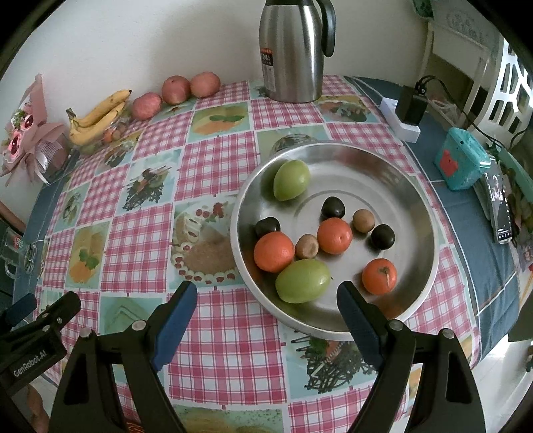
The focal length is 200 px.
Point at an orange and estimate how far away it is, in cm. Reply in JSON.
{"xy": [274, 248], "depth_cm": 18.6}
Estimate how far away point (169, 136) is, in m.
0.340
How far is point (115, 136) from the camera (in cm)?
37.2
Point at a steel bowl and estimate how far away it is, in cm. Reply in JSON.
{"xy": [350, 173], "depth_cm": 25.3}
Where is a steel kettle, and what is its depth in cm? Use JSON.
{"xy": [291, 83], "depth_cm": 31.8}
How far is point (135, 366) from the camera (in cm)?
4.6
